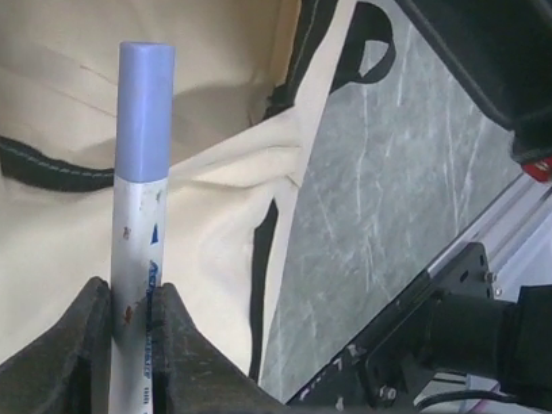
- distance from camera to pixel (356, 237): 456 mm
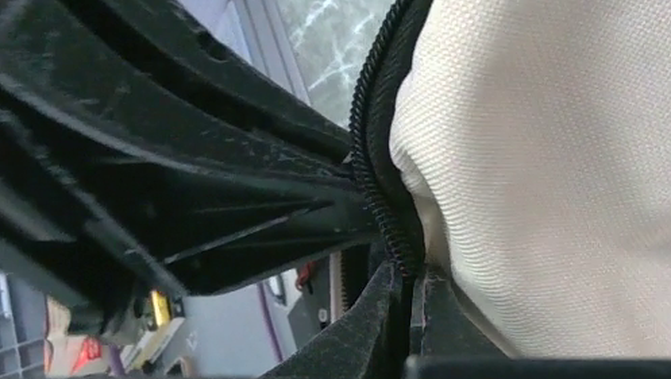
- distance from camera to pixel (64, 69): 124 mm
